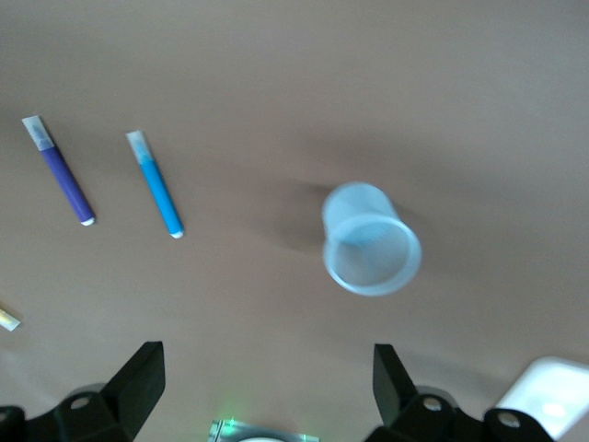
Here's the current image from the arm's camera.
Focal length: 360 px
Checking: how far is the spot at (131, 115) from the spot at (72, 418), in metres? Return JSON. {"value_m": 0.356}
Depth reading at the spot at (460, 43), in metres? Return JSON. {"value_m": 0.351}
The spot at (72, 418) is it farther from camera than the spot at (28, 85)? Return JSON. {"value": false}
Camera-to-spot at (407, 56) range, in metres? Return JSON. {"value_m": 0.357}
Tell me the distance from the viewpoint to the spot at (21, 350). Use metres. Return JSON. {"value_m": 0.548}
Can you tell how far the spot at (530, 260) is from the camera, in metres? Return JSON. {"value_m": 0.463}
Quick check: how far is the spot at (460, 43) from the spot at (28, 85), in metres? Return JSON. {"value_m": 0.449}
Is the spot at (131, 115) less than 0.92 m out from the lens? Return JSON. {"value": true}
